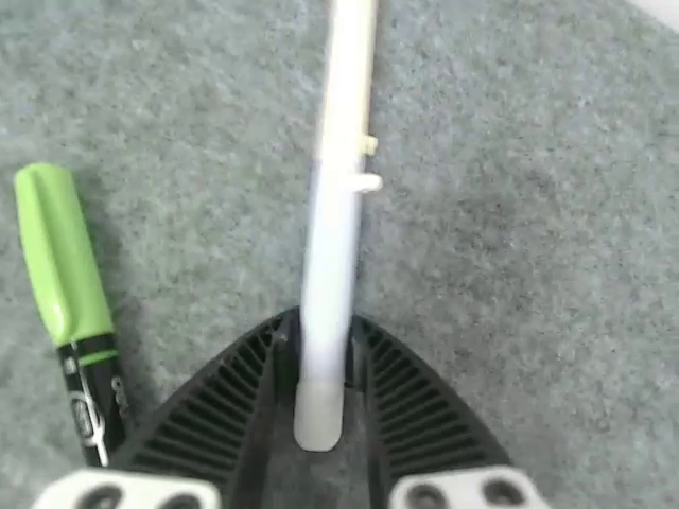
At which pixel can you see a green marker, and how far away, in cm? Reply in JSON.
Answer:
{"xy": [63, 255], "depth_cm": 11.2}

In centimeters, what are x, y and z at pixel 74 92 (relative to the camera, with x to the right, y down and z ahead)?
(-7.3, -4.3, 12.8)

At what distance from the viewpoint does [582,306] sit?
15.6 centimetres

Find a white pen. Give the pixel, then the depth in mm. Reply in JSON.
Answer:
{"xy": [336, 212], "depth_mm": 134}

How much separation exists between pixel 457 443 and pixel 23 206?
0.355 feet

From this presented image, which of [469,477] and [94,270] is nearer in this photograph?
[469,477]

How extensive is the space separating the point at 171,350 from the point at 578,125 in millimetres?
152

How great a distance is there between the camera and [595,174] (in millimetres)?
168

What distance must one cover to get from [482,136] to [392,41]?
0.04m

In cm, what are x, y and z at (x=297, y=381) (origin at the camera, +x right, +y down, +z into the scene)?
(-1.4, 3.3, 12.7)

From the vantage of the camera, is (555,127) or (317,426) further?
(555,127)

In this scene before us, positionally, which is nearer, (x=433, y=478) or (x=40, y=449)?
(x=433, y=478)

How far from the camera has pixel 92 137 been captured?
127 millimetres

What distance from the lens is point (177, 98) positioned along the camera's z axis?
13.5 cm

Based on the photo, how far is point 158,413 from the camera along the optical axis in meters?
0.09

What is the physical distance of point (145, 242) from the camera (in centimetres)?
12.6

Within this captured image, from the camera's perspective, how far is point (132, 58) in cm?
13.4

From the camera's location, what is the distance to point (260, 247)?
13.4cm

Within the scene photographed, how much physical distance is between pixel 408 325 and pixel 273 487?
0.06m
